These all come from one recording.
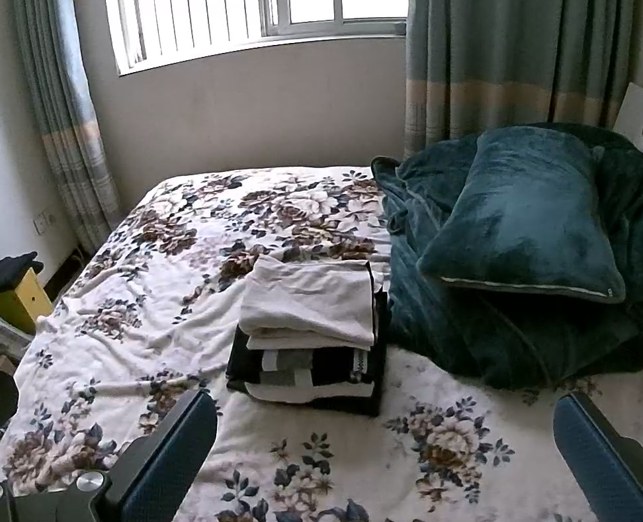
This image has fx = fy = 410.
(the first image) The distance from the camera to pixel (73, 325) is 100.7 cm.
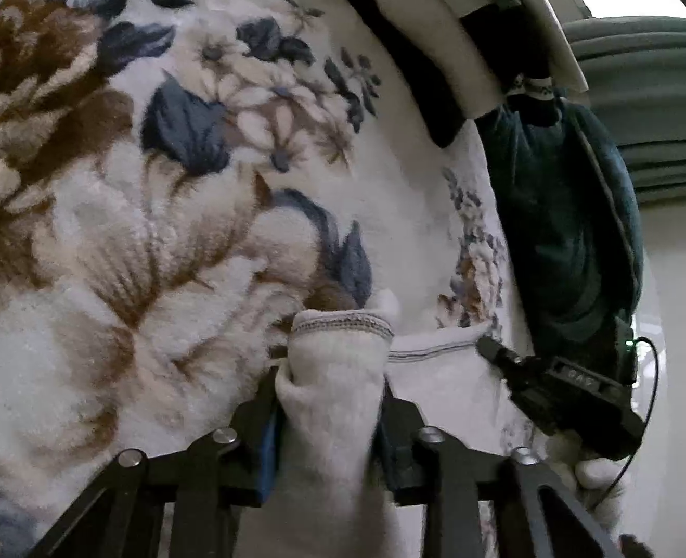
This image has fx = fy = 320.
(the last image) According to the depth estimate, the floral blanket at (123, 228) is 9.0 cm from the camera.
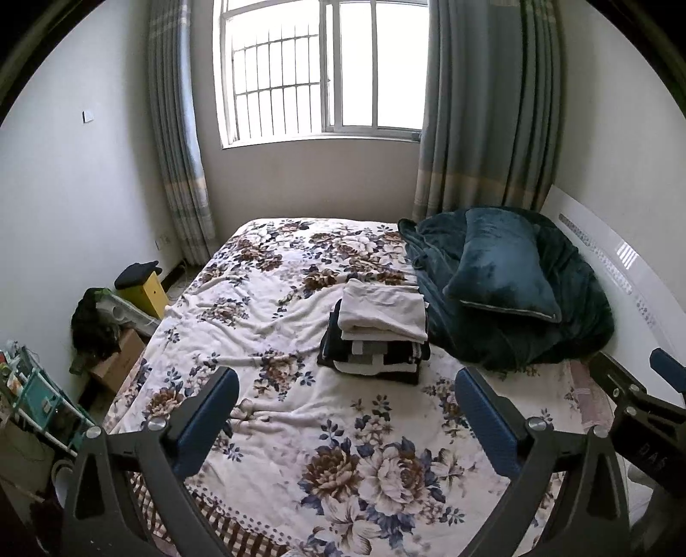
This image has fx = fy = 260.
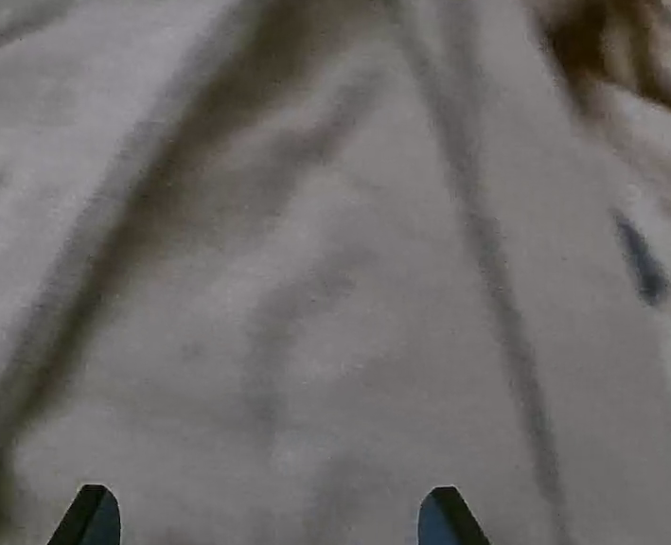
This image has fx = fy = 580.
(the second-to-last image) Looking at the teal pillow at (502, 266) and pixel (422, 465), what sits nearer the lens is pixel (422, 465).
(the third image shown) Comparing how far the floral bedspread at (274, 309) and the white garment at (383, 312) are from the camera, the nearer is the white garment.
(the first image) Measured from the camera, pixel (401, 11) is 146.1 cm away.
